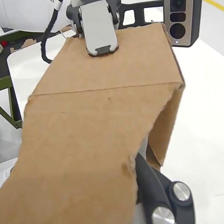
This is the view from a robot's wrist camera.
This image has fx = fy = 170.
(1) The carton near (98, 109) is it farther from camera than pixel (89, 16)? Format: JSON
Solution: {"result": false}
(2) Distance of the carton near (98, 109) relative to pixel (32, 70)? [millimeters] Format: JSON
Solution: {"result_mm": 522}
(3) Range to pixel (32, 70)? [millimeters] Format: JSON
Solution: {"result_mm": 509}
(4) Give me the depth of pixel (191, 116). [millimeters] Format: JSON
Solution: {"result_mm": 403}
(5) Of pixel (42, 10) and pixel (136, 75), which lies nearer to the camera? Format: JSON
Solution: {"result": "pixel (136, 75)"}
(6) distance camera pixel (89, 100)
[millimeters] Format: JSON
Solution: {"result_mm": 75}
